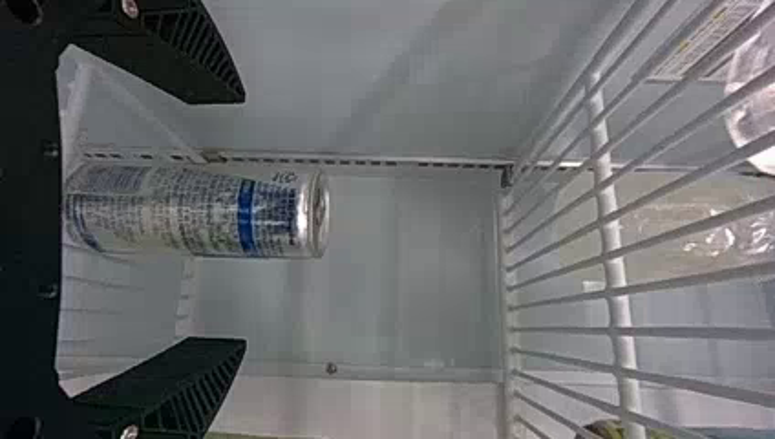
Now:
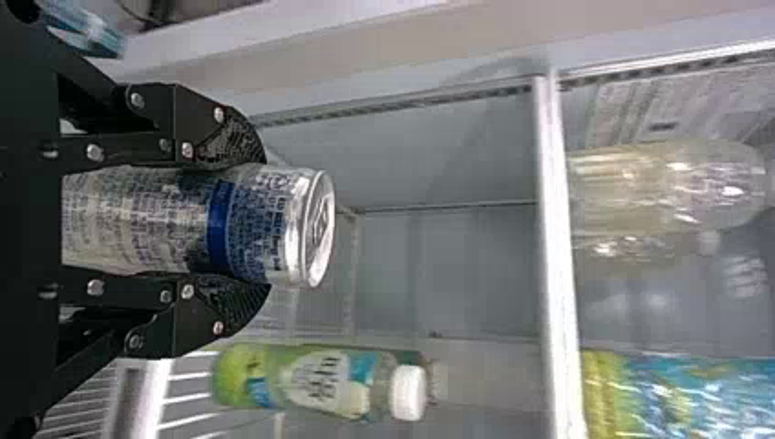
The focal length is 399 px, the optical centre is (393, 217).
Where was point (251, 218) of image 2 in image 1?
moved
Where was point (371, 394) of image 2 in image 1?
out of view
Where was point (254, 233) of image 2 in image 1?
moved
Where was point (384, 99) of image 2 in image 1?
out of view
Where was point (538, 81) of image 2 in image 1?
out of view
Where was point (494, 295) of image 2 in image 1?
[431, 305]
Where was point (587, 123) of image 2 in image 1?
out of view
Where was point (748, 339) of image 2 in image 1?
[750, 364]
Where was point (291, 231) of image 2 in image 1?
moved
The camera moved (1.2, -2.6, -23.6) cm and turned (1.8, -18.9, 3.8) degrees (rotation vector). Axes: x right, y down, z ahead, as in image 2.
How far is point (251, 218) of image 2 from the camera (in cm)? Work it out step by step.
Same point in image 1: it moved, so can't triangulate
Depth by eye: about 14.8 cm
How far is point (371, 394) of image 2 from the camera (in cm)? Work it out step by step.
Same point in image 1: out of view, so can't triangulate
Depth by eye: about 29.4 cm
